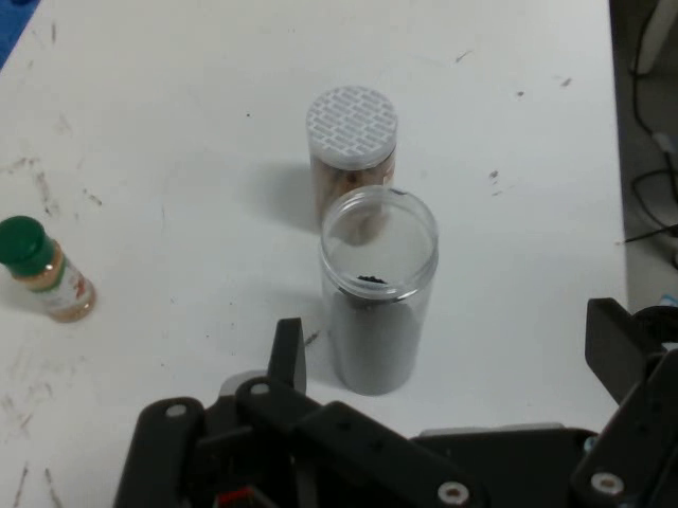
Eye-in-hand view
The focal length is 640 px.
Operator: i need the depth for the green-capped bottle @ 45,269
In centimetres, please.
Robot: 43.9 centimetres
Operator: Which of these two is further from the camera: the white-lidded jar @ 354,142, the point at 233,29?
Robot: the point at 233,29
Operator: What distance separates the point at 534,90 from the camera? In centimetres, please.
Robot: 60.6 centimetres
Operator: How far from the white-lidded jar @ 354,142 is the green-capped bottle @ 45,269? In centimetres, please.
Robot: 22.7 centimetres
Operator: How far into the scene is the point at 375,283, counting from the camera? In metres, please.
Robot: 0.319 metres
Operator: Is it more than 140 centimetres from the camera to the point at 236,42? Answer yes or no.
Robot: no
